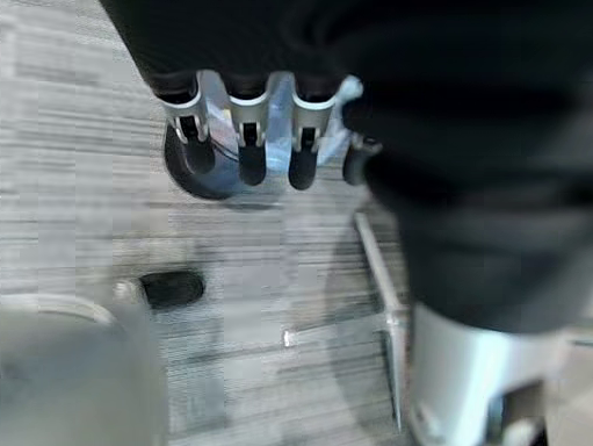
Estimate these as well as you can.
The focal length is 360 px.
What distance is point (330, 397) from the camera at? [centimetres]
Approximately 64.9 centimetres.
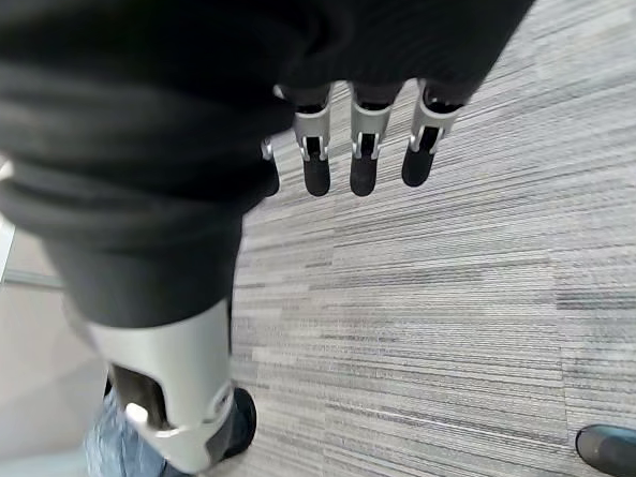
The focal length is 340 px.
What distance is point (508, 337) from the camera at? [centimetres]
Approximately 55.6 centimetres.
